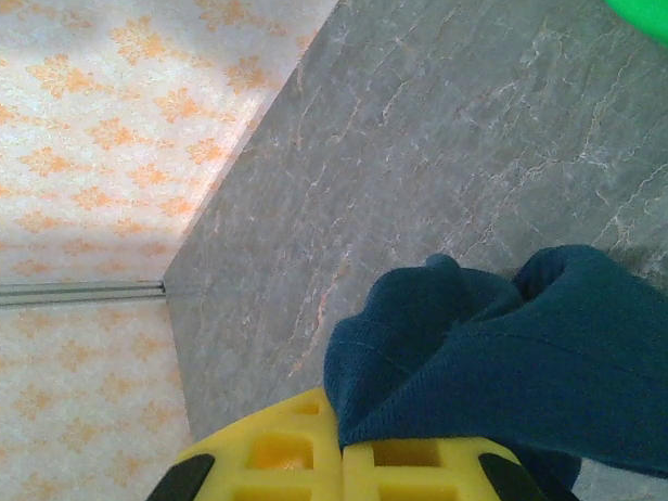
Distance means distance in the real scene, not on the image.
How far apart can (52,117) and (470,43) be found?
464 mm

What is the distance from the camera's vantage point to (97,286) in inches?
33.30

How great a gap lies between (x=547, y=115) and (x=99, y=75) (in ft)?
1.48

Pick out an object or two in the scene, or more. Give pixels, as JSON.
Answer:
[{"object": "t-shirt", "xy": [535, 359]}]

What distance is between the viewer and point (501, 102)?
295mm

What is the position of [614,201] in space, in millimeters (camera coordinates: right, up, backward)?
(163, 29, -240)

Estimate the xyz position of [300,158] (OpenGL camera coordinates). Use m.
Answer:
(-0.038, 0.105, -0.488)

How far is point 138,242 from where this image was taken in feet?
2.52

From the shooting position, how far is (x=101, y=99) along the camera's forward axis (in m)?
0.49

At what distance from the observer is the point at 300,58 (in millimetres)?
495

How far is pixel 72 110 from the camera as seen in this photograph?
491mm

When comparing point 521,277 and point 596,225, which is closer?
point 596,225

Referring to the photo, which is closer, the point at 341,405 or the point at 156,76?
the point at 341,405

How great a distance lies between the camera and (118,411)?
2.564 feet

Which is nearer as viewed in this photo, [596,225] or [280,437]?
[280,437]

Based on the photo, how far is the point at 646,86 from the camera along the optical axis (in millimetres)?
228

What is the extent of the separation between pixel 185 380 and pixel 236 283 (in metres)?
0.27

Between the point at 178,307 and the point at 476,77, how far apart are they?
670 mm
